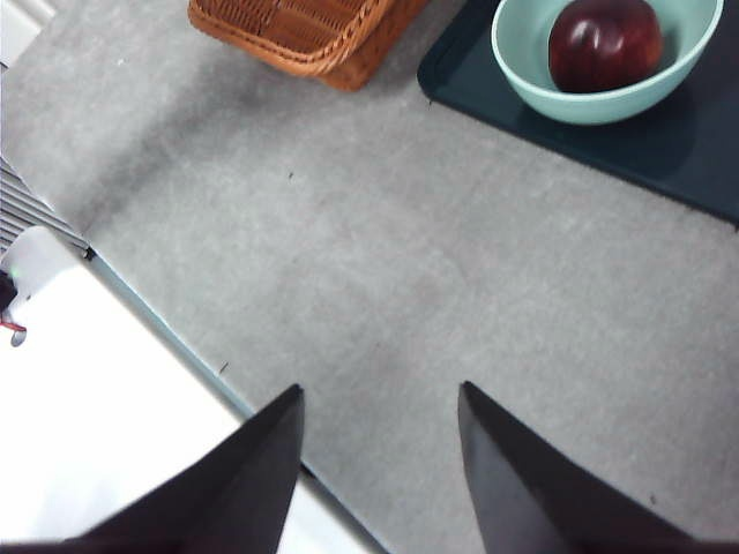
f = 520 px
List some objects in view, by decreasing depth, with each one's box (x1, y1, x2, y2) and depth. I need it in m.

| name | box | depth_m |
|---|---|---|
| brown wicker basket | [188, 0, 427, 90] | 0.357 |
| light green bowl | [492, 0, 724, 125] | 0.337 |
| dark tray | [418, 0, 739, 225] | 0.304 |
| dark red apple | [548, 0, 663, 92] | 0.291 |

